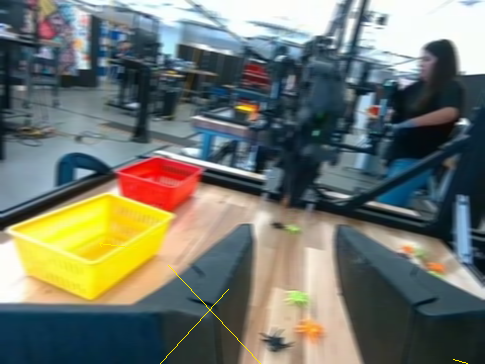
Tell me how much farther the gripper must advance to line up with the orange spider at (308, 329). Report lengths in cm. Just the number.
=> 19.9
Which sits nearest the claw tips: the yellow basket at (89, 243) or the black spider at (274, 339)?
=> black spider
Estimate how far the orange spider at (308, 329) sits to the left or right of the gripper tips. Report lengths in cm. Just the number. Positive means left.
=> -3.6
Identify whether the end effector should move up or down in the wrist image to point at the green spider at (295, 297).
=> down
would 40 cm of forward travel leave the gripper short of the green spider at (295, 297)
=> no
